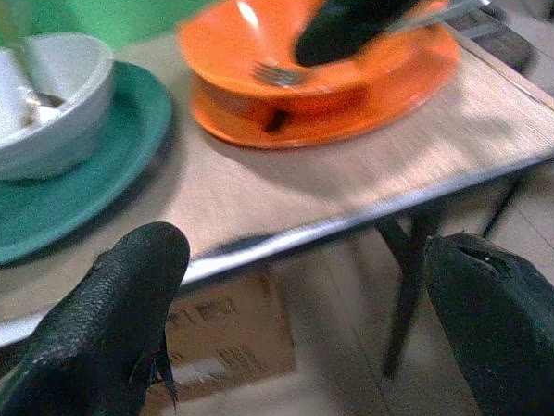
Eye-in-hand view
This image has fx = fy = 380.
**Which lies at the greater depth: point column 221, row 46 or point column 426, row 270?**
Point column 221, row 46 is more distant.

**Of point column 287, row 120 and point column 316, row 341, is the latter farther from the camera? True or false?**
True.

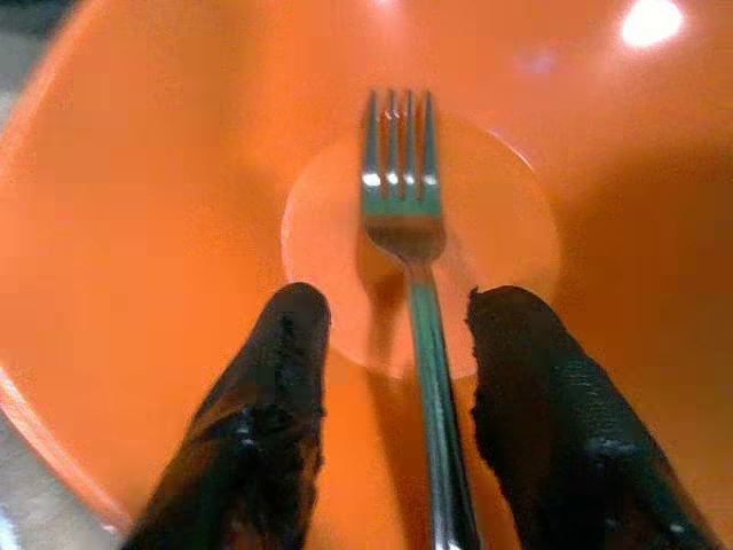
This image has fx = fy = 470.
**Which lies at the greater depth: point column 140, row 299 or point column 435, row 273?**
Point column 435, row 273 is more distant.

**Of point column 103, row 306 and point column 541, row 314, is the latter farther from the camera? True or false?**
False.

